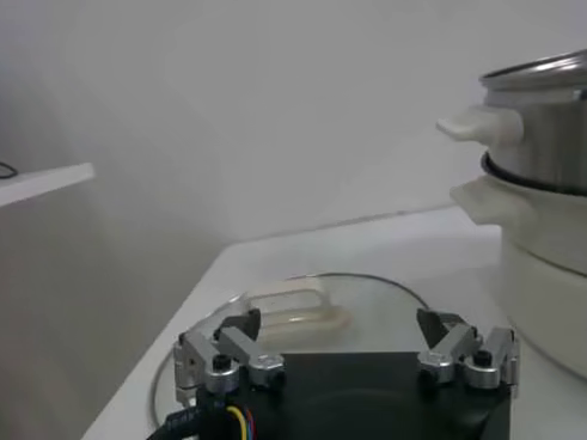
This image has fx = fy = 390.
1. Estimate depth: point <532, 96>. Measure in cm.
Somewhere near 24.0 cm.
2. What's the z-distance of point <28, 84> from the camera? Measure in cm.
70.7 cm.
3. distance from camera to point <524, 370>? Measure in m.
0.299 m, roughly.
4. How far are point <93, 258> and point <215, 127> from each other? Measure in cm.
Straight line: 37.4 cm.
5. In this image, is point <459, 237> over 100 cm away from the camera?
No
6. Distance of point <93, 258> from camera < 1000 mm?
Yes
